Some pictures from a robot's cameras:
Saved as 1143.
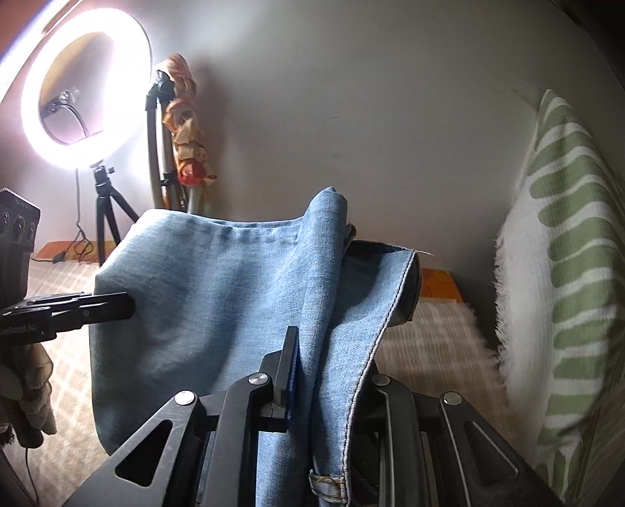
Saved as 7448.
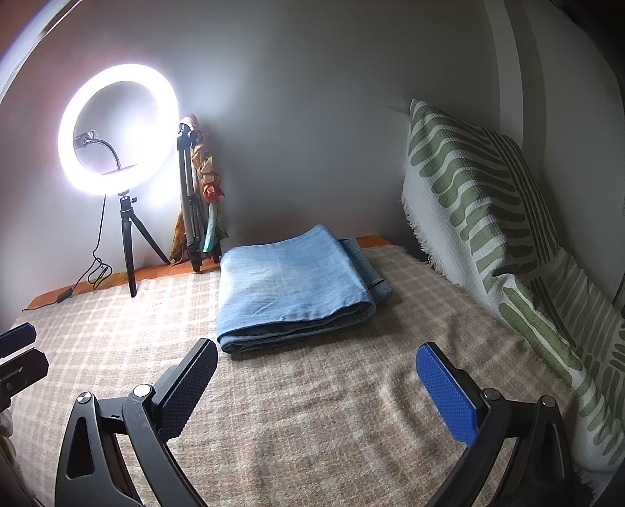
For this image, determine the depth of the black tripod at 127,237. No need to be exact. About 39 cm.
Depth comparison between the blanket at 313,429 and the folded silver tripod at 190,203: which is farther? The folded silver tripod.
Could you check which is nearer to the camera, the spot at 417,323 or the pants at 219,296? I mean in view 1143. The pants at 219,296.
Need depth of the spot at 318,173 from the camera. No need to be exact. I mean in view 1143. About 33 cm.
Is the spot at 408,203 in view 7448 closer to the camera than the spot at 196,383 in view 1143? No.
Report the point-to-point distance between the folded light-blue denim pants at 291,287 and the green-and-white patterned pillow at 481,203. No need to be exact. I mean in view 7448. About 43 cm.
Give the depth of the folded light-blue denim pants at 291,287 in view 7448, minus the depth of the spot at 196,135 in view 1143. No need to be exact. 13 cm.
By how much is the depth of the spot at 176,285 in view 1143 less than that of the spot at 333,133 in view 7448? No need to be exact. 36 cm.
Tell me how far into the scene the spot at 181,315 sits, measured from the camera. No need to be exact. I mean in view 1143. About 15 cm.
